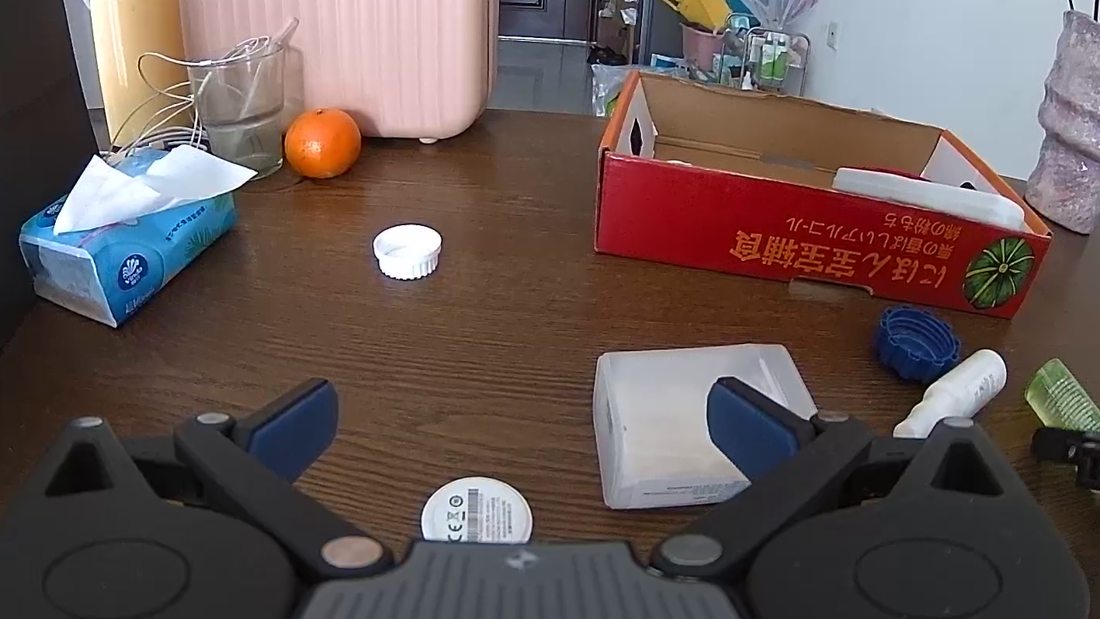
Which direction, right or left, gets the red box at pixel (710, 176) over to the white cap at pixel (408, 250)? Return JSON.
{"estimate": "left"}
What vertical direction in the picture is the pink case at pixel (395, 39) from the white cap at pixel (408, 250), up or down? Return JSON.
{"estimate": "up"}
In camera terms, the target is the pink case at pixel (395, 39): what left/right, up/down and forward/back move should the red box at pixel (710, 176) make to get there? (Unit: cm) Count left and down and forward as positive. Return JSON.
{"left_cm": 21.7, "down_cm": -13.3, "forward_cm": 14.3}
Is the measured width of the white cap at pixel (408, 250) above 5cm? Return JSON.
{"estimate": false}
